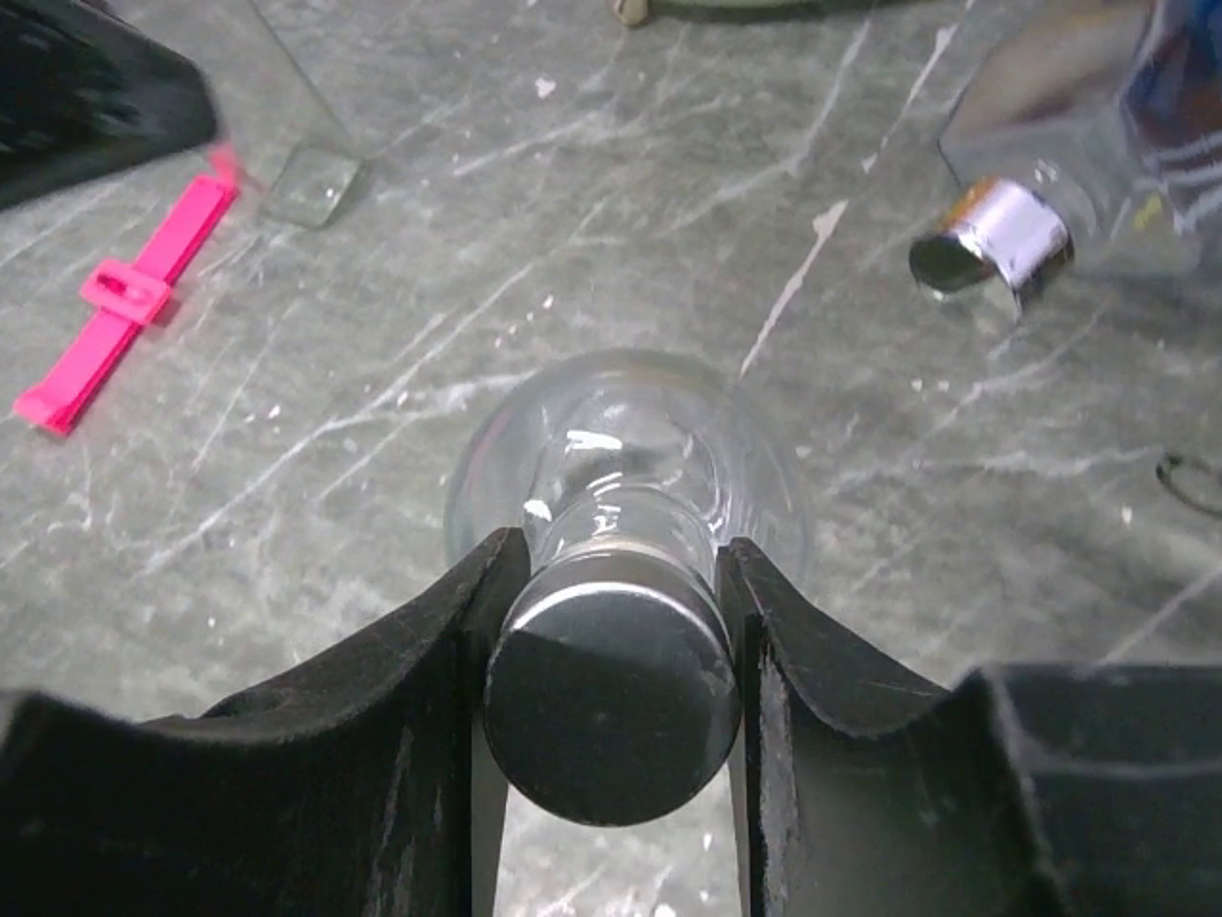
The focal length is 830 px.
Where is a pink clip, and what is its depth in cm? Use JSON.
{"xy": [121, 306], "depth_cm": 42.9}
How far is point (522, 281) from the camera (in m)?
0.403
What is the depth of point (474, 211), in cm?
42.5
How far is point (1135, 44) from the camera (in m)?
0.182
